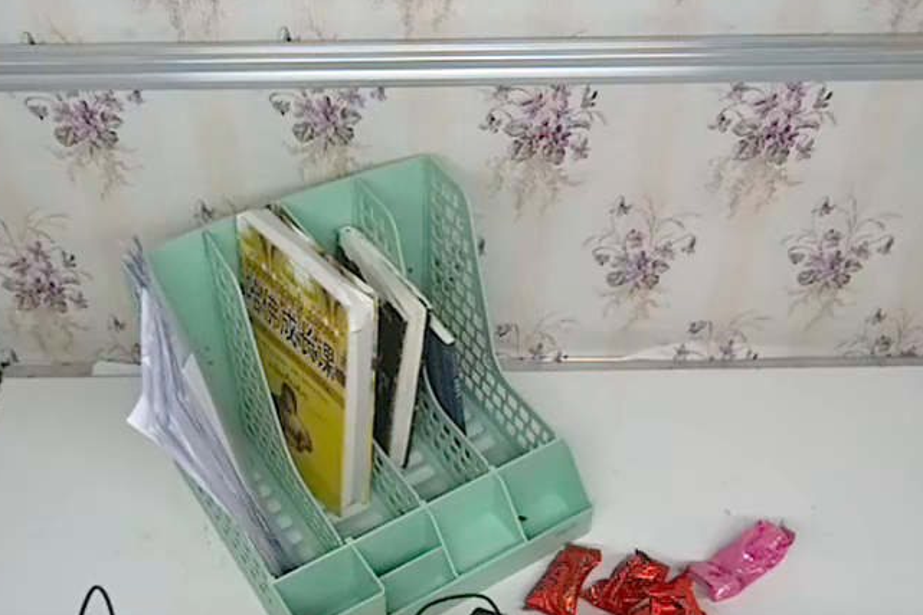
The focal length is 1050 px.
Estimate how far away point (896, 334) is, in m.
1.276
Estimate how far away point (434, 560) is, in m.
0.995
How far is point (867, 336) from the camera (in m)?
1.275
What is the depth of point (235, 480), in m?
0.898
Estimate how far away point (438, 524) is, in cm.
99.4
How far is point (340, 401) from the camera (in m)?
0.973
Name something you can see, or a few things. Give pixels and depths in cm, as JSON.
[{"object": "white paper stack", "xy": [169, 406], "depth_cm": 79.6}, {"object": "dark blue book", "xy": [445, 380], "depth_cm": 105.8}, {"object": "yellow cover book", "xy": [317, 324], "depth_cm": 94.6}, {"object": "mint green file organizer", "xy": [349, 349], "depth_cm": 93.1}, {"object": "black white book", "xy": [399, 313], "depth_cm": 98.2}]
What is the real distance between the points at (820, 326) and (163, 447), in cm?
81.6
